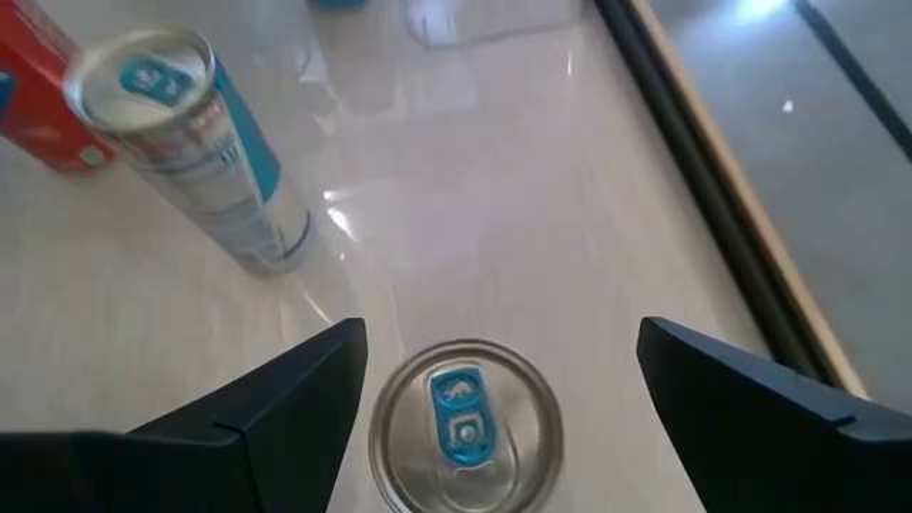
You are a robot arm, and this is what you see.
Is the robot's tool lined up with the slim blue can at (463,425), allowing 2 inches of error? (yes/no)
No.
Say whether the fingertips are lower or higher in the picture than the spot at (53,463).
Higher.
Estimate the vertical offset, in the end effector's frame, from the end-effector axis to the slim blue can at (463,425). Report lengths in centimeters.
Down: 11.3 centimeters.
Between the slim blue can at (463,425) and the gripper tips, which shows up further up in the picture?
The gripper tips.
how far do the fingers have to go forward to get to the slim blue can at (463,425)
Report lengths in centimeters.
10.1 centimeters.
